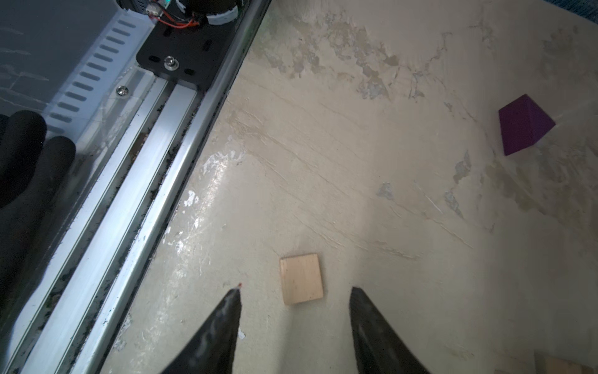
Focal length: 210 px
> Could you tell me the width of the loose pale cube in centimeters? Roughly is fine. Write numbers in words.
Three centimetres.
